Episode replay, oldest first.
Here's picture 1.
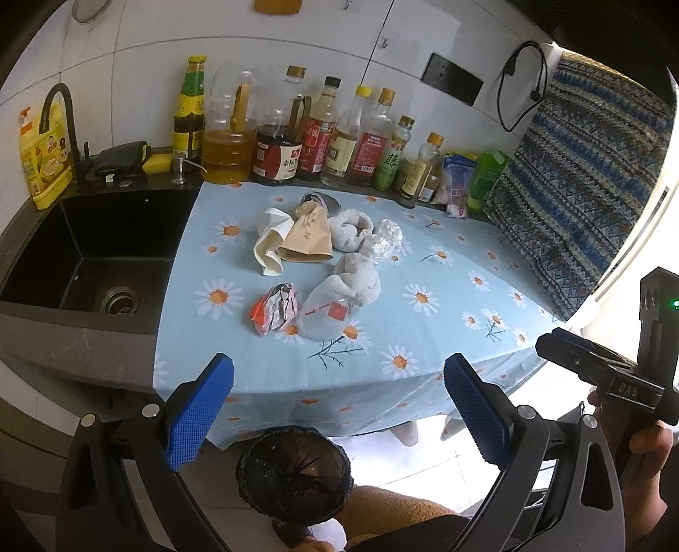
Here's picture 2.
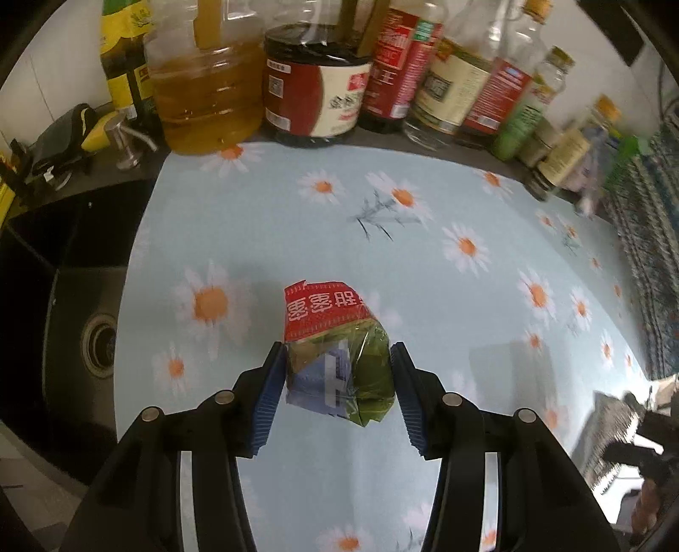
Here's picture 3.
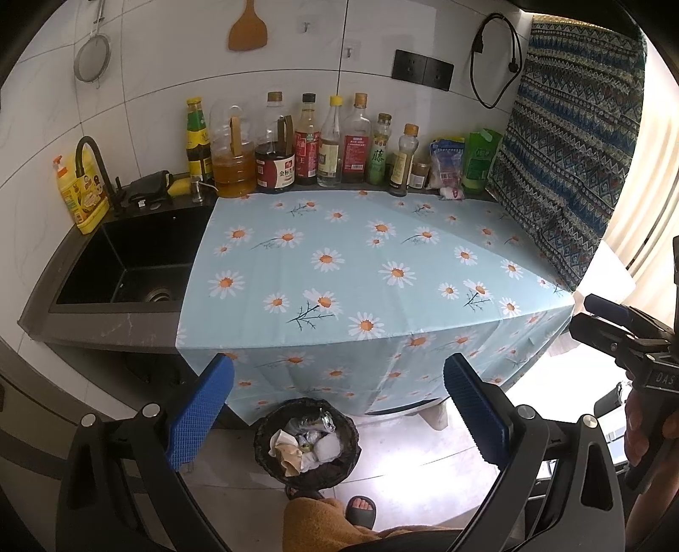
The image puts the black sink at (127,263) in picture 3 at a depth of 63.7 centimeters.
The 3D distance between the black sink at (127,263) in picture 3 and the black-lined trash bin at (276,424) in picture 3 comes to 67.7 centimeters.
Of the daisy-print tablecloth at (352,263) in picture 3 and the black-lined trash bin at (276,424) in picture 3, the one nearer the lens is the daisy-print tablecloth.
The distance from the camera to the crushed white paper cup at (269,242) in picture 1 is 31.8 centimeters.
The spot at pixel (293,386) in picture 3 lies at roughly 51.8 centimeters from the camera.
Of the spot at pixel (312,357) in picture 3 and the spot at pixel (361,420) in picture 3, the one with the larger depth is the spot at pixel (361,420) in picture 3.
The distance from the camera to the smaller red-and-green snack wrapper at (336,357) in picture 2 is 10.8 centimeters.
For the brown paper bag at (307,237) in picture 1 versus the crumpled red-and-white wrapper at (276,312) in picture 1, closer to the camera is the crumpled red-and-white wrapper.
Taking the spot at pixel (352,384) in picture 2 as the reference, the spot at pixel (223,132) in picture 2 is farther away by 10.3 centimeters.
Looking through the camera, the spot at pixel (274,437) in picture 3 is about 58.6 centimeters away.
